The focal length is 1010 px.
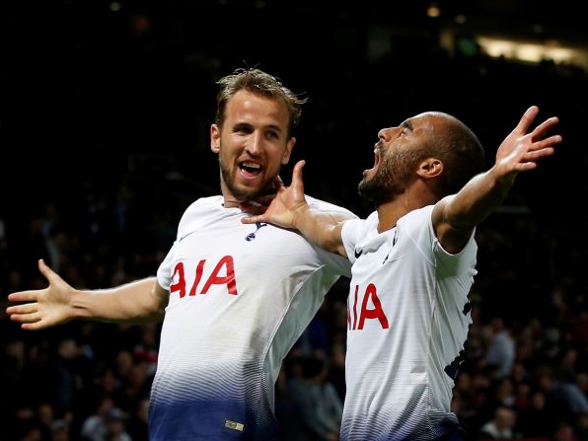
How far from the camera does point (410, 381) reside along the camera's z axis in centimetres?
376

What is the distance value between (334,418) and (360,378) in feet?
21.0

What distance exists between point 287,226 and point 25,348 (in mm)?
5636

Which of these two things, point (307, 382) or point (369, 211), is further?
point (369, 211)

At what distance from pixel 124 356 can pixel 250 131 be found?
558 centimetres

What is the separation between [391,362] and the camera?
3791 millimetres

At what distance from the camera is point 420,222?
3.79 meters

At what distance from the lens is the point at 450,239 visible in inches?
144

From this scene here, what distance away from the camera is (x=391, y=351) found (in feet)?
12.5

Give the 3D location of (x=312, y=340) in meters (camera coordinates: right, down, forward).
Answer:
(0.21, 1.40, 11.73)

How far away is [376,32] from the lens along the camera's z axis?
25.5 metres

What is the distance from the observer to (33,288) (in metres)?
10.3

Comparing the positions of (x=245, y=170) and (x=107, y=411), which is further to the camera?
(x=107, y=411)

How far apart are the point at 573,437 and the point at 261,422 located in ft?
25.7

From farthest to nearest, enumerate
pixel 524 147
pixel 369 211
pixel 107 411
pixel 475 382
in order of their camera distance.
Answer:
1. pixel 369 211
2. pixel 475 382
3. pixel 107 411
4. pixel 524 147

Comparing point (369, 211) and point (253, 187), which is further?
point (369, 211)

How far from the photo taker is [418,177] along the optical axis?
405 cm

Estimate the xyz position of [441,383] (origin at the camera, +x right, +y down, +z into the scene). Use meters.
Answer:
(0.56, 0.62, 3.85)

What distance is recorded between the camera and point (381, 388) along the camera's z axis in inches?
149

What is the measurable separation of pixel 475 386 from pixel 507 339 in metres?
1.93

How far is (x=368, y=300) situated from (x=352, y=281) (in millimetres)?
148

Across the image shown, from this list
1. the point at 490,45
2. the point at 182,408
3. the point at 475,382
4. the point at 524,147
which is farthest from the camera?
the point at 490,45

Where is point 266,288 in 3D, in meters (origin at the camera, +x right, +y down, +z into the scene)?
(-0.12, 0.29, 4.32)
